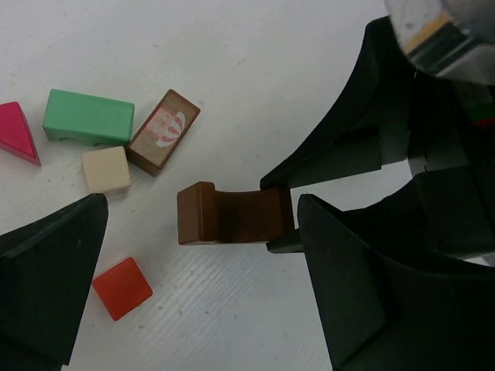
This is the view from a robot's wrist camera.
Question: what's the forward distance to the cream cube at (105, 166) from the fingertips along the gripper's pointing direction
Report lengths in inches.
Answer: 3.1

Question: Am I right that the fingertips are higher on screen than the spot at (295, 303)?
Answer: yep

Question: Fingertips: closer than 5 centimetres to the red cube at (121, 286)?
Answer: nope

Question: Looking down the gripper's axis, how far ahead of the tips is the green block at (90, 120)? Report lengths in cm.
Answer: 10.7

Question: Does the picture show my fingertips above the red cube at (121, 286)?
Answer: yep

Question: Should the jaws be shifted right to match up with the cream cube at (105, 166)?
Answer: nope

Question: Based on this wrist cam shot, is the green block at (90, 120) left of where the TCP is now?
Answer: yep

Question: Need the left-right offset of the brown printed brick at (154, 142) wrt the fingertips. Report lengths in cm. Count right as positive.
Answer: -3.9

